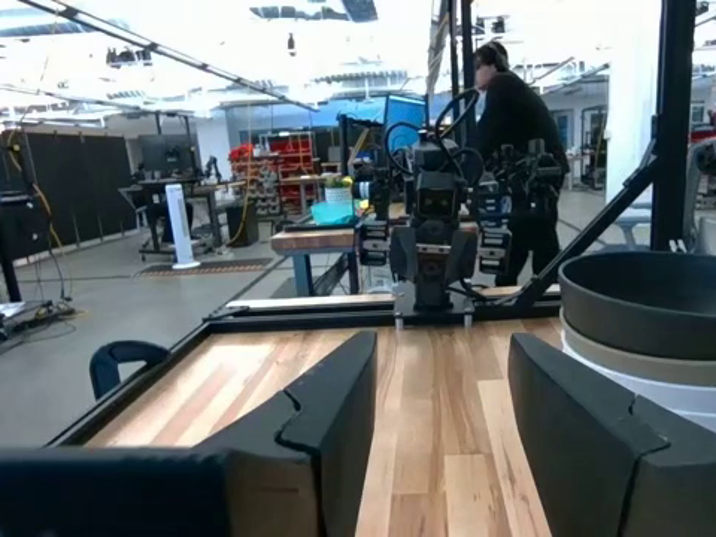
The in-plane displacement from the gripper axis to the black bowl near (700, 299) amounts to 19.8 centimeters to the right and 7.9 centimeters down.
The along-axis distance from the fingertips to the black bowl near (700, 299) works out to 22.0 centimeters.
